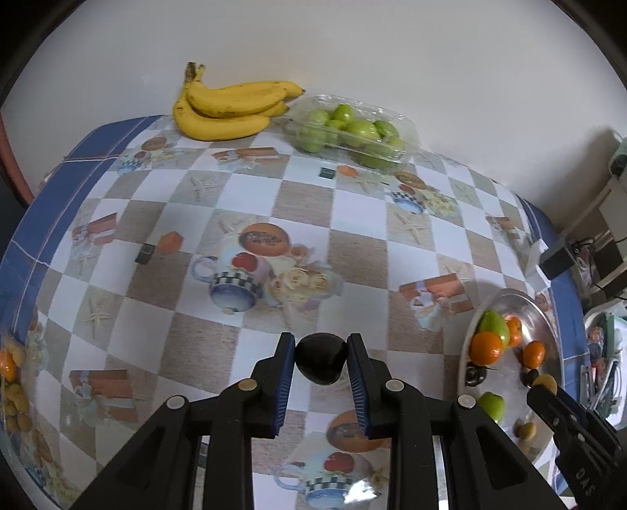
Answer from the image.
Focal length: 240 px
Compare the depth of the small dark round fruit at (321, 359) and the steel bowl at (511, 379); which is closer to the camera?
small dark round fruit
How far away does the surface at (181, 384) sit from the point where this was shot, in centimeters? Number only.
17
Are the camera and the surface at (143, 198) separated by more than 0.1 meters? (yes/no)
yes
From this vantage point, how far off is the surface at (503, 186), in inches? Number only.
16
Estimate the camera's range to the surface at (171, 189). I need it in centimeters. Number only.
26
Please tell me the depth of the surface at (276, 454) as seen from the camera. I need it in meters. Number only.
0.15
